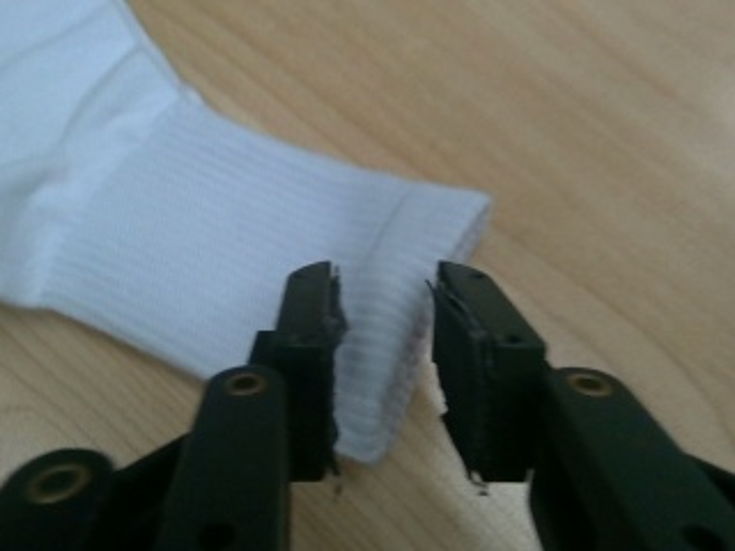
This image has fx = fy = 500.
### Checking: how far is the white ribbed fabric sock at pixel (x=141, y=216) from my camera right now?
Around 143 millimeters.

